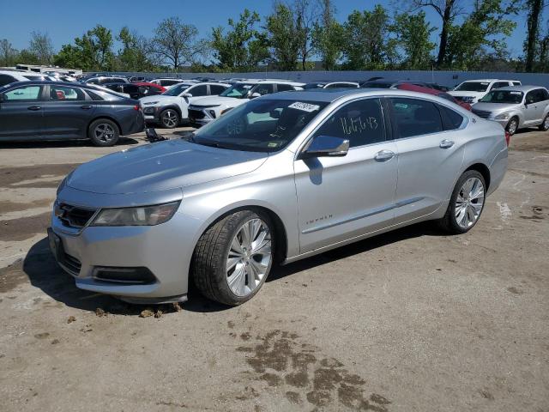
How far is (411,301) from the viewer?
3977 mm

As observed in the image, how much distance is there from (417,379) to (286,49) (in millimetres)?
59073

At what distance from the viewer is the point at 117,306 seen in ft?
12.4

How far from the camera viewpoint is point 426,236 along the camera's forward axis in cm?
559

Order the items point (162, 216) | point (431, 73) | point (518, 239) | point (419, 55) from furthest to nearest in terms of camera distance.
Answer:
1. point (419, 55)
2. point (431, 73)
3. point (518, 239)
4. point (162, 216)

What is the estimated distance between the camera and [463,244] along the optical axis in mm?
5355

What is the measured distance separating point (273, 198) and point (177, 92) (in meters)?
14.6

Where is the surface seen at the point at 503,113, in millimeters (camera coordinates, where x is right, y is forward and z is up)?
(7026, 15281, 2834)

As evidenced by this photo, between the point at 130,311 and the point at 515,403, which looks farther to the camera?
the point at 130,311

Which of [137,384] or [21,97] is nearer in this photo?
[137,384]

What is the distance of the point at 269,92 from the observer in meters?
16.0

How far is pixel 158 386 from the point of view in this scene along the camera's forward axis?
2855mm

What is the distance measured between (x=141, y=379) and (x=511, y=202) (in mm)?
6185

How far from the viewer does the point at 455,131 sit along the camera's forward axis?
5324 millimetres

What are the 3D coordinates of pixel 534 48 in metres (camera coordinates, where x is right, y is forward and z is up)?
(22.06, 42.12, 13.34)

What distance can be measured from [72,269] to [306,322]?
175 centimetres

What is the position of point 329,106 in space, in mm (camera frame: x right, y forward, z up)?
(487, 4375, 872)

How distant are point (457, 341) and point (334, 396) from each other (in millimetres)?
1098

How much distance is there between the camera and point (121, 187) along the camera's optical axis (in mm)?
3514

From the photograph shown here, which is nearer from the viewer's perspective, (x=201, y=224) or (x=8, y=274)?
(x=201, y=224)

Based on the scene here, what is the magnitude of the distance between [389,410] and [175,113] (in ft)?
47.9

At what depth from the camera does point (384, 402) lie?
277cm

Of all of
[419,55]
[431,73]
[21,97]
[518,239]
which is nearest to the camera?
[518,239]
